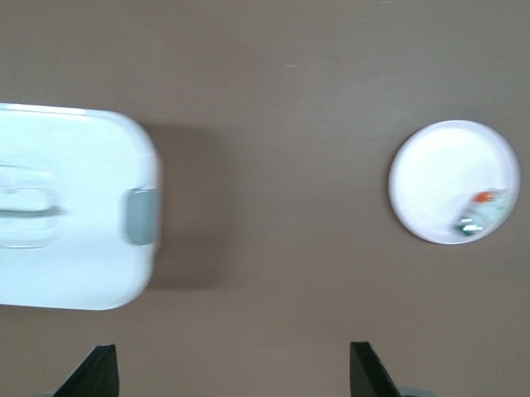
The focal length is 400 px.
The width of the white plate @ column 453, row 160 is 200 millimetres.
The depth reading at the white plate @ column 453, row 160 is 597 millimetres.
